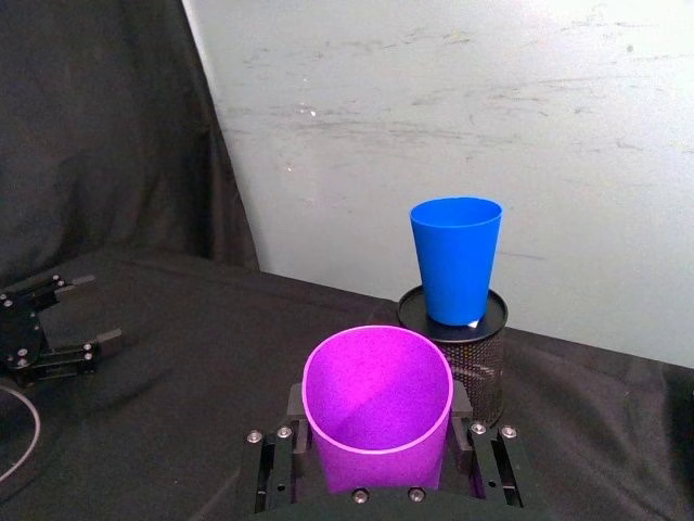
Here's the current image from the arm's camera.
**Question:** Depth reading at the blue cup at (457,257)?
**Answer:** 28.4 centimetres.

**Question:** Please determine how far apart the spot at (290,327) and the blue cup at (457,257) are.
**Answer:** 27.7 centimetres.

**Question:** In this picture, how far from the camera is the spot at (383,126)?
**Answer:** 73.6 centimetres.

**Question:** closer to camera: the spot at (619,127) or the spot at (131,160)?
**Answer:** The spot at (619,127).

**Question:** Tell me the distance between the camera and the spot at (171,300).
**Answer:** 59.7 centimetres.

